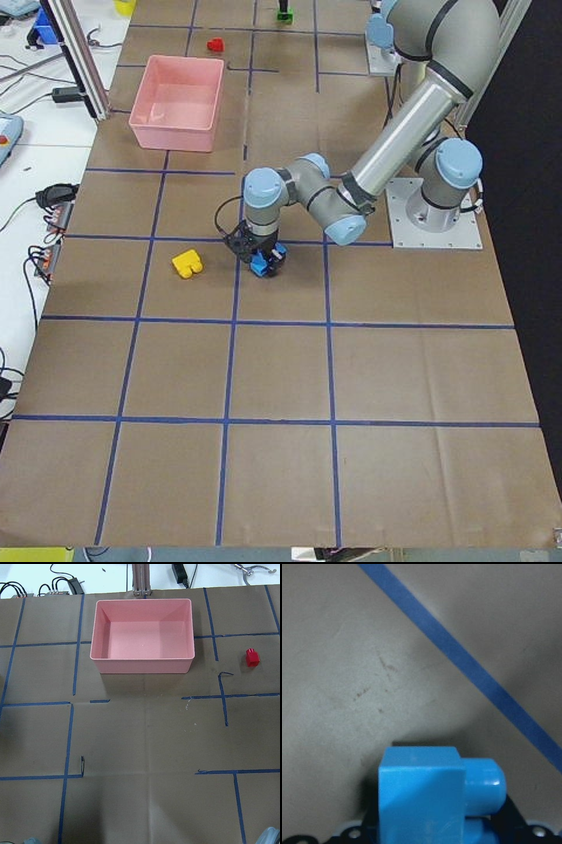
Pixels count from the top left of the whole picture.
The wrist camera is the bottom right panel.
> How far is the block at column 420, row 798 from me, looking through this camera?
The camera is 4.4 inches from the block at column 420, row 798.
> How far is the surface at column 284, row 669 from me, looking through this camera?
The camera is 5.8 inches from the surface at column 284, row 669.
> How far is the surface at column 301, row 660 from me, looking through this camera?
The camera is 5.8 inches from the surface at column 301, row 660.
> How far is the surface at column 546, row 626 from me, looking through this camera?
The camera is 5.7 inches from the surface at column 546, row 626.
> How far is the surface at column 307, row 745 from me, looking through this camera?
The camera is 6.1 inches from the surface at column 307, row 745.
